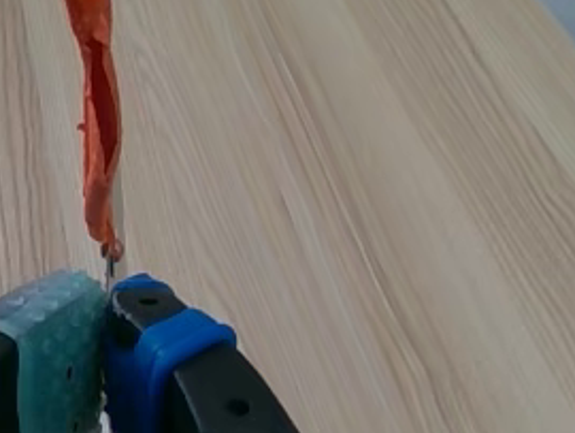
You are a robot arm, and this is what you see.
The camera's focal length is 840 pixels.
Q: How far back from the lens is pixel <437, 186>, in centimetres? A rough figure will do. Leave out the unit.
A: 56
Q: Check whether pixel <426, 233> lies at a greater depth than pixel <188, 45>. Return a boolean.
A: false
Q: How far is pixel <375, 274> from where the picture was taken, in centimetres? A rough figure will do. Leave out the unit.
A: 51
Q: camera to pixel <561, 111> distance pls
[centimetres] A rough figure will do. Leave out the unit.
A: 61
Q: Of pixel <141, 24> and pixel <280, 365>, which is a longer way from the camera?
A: pixel <141, 24>
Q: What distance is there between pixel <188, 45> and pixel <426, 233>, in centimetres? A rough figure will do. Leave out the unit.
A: 24
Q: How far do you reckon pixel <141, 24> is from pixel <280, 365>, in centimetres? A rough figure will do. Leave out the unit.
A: 32
